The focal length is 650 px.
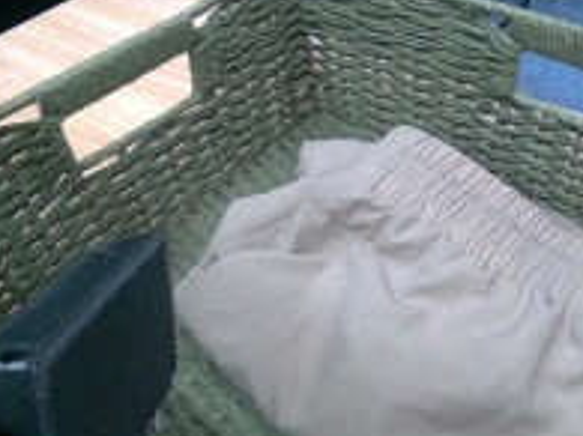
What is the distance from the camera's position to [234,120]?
0.396 metres

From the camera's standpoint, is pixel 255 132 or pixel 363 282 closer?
pixel 363 282

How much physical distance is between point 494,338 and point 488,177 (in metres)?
0.090

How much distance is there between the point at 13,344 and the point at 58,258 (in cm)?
28.7

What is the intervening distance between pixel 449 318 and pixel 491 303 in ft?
0.064

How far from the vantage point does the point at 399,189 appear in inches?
12.38

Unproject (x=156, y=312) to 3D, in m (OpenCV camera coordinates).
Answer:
(-0.017, 0.012, 0.087)

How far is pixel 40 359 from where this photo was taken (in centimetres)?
6.3

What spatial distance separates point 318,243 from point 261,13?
0.467 ft

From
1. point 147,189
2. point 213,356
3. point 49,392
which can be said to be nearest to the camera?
point 49,392

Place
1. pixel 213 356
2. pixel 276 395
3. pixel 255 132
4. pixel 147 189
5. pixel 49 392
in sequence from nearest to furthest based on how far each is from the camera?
pixel 49 392
pixel 276 395
pixel 213 356
pixel 147 189
pixel 255 132

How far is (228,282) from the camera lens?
31.1 cm

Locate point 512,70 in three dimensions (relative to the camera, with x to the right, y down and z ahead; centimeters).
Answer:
(11.0, -7.3, 31.4)

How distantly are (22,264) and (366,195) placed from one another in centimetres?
17.0

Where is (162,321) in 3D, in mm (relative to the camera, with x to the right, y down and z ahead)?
(-17, 14, 89)

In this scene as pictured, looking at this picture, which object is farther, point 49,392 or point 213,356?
point 213,356

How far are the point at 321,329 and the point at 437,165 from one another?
0.334ft

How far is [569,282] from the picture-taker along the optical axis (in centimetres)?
28.0

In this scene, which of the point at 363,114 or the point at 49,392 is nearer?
the point at 49,392

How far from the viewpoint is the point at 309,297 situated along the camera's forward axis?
309 millimetres

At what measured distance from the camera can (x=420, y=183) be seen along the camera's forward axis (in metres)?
0.316

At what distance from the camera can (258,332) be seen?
296 mm

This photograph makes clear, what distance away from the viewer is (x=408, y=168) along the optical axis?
32.1 cm
